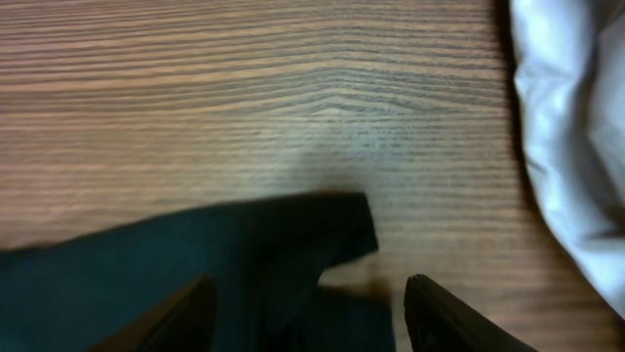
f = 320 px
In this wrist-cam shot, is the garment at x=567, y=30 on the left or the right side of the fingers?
Right, judging by the image.
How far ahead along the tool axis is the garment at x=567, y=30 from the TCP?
Approx. 2.3 inches.
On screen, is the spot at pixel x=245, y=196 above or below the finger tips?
In the frame, the spot at pixel x=245, y=196 is above the finger tips.
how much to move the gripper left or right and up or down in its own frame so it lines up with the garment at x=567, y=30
It's 3.8 inches to the right and 2.8 inches up in the gripper's frame.
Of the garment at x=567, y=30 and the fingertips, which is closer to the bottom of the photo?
The fingertips are closer to the bottom edge than the garment at x=567, y=30.
